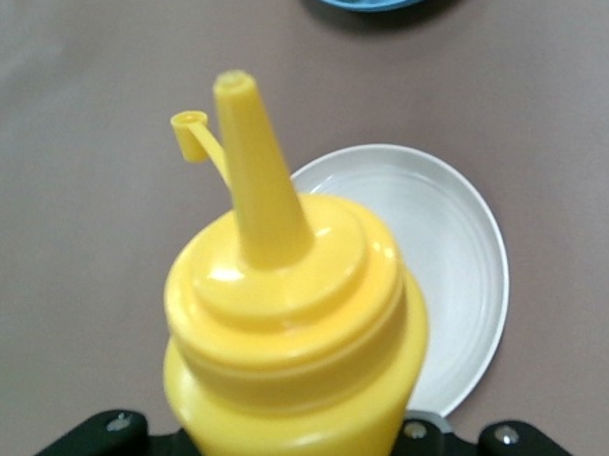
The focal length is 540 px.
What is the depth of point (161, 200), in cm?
47.4
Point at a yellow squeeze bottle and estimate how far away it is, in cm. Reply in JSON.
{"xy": [298, 311], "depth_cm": 8.0}
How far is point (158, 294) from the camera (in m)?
0.446
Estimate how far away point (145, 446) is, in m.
0.106
